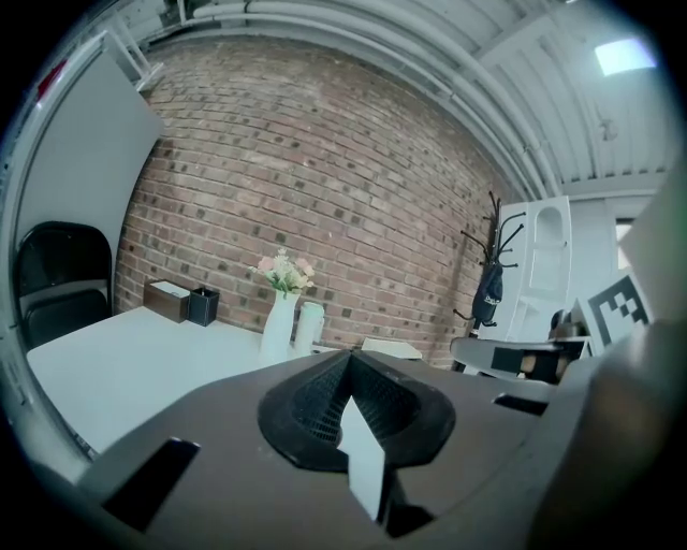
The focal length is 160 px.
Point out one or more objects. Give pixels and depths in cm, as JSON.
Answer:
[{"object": "flowers", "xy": [282, 271], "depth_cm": 41.6}]

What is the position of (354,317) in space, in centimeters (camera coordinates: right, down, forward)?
(4.2, 20.3, 73.3)

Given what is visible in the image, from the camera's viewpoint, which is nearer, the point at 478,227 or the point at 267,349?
the point at 267,349

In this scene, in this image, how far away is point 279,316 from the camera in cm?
47.6

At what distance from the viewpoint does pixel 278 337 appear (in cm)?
47.6

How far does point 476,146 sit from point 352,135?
1.163 meters

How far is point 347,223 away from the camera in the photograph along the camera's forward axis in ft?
2.239

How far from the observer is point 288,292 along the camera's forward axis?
18.31 inches

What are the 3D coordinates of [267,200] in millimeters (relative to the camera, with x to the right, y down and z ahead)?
(-311, -294, 580)

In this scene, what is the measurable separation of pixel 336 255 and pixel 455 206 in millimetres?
830

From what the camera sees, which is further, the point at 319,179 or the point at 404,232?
the point at 404,232

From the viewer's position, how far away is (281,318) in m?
0.478

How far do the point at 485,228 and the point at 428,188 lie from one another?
63.9 centimetres

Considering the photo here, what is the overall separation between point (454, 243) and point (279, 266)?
3.222 ft

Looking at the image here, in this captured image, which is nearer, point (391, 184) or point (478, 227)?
point (391, 184)

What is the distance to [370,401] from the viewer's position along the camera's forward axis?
83 mm

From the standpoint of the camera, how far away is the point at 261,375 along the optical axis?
2.68 inches

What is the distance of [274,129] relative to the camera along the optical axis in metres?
0.544
